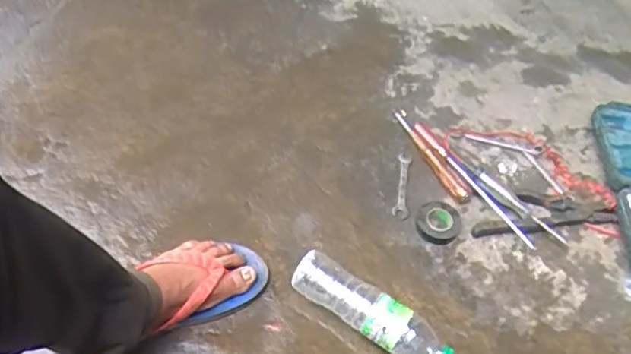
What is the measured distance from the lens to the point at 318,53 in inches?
40.92

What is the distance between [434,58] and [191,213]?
552 mm

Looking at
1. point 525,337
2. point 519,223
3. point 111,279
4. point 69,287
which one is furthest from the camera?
point 519,223

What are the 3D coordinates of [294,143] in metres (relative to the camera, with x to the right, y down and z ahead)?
(-0.034, -0.055, 0.908)

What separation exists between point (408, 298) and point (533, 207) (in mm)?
252

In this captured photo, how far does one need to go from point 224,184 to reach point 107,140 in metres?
0.211

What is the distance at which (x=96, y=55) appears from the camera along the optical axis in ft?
3.258

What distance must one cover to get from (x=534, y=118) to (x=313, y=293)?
1.696 ft

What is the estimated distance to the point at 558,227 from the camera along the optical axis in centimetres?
83.2

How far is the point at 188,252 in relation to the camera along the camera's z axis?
73.1 cm

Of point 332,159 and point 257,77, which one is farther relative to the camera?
point 257,77

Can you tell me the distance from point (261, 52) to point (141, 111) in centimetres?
24.4

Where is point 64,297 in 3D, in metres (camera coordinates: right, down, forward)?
(-0.213, 0.102, 0.471)

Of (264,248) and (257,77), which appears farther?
(257,77)

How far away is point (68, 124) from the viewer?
882mm

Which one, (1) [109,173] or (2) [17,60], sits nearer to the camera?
(1) [109,173]

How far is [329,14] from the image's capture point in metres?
1.108

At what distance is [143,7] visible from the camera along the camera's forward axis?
108.3cm

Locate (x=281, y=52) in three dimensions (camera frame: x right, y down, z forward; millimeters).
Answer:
(-62, -228, 1021)

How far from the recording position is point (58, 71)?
37.59 inches

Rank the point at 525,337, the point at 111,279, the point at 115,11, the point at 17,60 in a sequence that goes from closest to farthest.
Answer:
the point at 111,279 → the point at 525,337 → the point at 17,60 → the point at 115,11

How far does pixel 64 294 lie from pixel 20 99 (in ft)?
1.797

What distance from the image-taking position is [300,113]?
37.37 inches
